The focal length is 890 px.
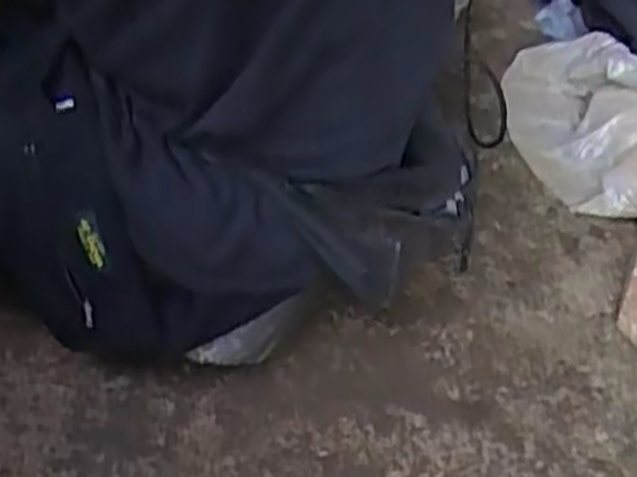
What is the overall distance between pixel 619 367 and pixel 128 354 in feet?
1.43

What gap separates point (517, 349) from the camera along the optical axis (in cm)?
80.5

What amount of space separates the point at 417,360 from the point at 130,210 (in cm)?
29.9

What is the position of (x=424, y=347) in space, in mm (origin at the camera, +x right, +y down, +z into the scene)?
(96, 100, 799)

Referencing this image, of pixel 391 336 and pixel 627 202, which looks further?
pixel 627 202

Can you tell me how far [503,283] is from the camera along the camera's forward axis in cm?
87.7

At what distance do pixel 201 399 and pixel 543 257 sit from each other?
39.7 centimetres

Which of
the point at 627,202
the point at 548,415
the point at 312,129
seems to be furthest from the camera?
the point at 627,202

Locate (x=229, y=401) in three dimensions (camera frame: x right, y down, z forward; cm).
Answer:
(-7.4, 13.8, 74.8)

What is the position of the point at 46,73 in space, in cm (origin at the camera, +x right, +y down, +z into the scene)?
(-18.4, -11.2, 61.9)

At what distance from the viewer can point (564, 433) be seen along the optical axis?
728 millimetres

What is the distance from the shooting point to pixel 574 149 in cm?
105.5

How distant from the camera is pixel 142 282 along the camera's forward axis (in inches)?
25.82

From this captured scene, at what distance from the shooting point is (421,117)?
70.7cm

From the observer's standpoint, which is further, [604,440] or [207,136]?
[604,440]

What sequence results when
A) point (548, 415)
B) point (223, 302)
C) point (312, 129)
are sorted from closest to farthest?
point (312, 129)
point (223, 302)
point (548, 415)

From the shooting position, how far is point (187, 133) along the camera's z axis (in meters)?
0.62

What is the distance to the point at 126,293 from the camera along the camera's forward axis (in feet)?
2.17

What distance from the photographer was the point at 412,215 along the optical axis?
0.69 metres

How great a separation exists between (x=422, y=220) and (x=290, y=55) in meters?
0.20

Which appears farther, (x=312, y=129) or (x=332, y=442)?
(x=332, y=442)

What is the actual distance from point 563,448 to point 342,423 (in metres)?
0.18

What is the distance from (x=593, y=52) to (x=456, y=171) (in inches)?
20.55
